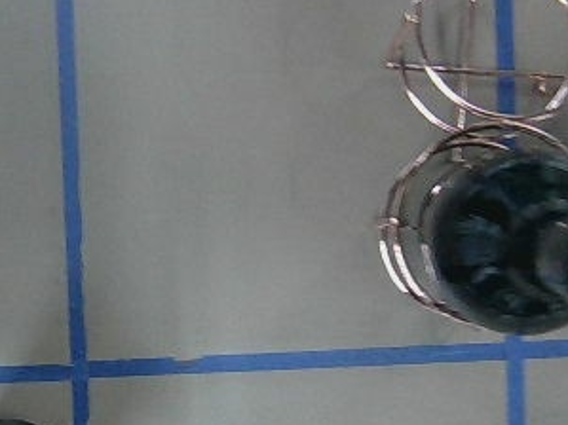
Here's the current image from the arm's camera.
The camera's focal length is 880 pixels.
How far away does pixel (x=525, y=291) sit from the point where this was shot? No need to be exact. 12 inches or so.
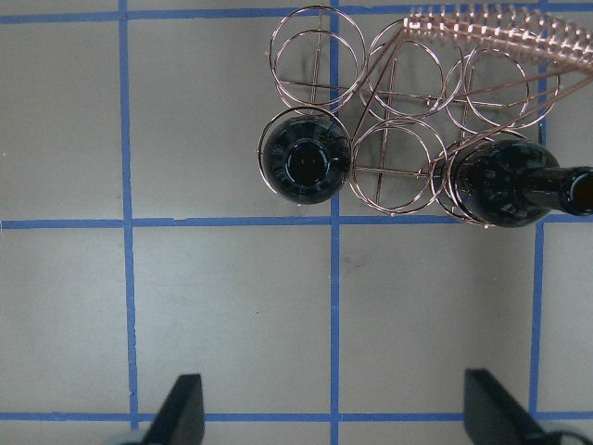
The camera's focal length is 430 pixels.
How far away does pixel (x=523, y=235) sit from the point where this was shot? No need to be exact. 20 inches or so.
